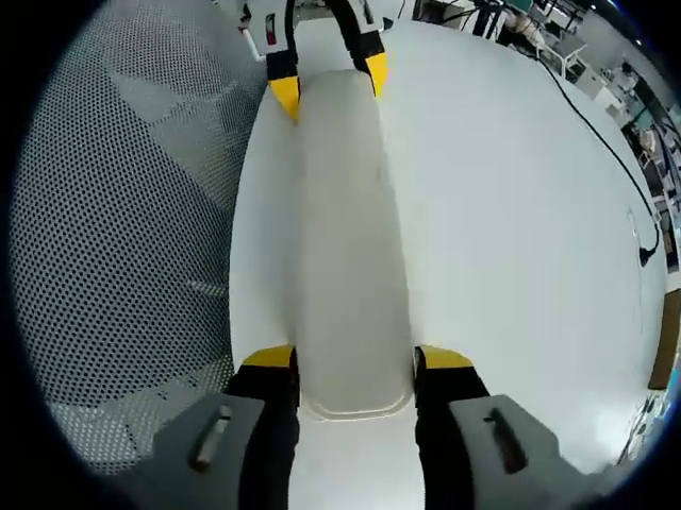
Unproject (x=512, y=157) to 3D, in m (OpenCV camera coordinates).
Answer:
(0.152, -0.086, 0.159)

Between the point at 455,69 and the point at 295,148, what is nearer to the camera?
the point at 295,148

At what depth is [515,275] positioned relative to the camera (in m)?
0.131

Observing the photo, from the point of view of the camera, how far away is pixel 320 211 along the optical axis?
108mm

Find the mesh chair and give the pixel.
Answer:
(117,213)

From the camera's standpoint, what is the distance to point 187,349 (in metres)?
0.102

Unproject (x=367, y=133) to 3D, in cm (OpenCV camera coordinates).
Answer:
(1.0, -7.0, 12.2)

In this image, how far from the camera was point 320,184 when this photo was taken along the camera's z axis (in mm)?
112

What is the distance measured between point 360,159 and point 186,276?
13.0 cm

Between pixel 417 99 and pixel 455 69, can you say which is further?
pixel 455 69

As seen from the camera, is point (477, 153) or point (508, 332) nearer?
point (508, 332)

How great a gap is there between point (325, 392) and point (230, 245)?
0.397 ft

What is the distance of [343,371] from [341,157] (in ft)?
0.351

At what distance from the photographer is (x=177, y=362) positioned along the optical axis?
0.302ft

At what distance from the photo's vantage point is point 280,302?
13.0cm

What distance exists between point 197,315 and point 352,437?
5.00 inches

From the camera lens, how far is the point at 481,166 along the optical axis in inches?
6.11

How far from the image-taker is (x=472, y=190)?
149 mm
